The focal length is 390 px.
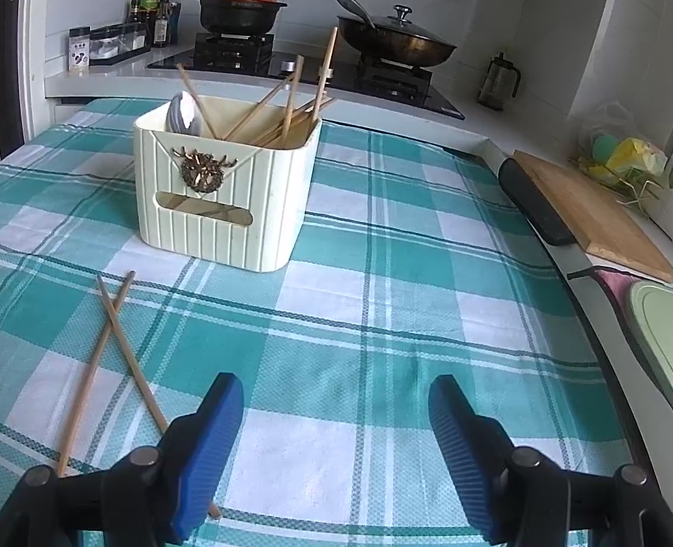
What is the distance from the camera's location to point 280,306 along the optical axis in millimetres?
335

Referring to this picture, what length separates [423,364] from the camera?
1.031 feet

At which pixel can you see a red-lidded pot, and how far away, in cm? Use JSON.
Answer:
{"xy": [241, 8], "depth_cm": 77.6}

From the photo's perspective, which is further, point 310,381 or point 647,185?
point 647,185

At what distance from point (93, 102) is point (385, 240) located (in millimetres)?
708

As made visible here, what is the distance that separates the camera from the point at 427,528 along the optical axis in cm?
20.3

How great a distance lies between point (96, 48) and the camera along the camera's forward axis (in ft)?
2.302

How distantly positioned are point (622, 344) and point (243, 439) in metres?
0.367

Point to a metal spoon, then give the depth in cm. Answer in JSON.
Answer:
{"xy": [184, 115], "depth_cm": 36.1}

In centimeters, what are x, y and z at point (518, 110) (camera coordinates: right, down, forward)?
(55.3, -49.8, 101.4)

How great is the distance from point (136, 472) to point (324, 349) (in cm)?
24.3

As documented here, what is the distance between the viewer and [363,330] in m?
0.333

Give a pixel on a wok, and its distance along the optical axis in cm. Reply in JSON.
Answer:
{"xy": [395, 43], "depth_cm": 79.1}

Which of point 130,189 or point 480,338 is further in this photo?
point 130,189

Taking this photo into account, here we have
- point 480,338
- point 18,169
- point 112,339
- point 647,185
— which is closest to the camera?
point 112,339

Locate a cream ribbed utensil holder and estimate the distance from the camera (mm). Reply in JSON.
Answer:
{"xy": [225, 200], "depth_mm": 316}

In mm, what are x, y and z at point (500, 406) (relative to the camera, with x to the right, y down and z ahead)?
(137, 111, 291)

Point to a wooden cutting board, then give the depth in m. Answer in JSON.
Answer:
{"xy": [594, 213], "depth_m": 0.491}

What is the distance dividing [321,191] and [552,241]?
32.4cm

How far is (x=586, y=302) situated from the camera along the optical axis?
0.393 meters

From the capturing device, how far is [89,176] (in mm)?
439

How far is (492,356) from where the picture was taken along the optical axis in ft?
1.095
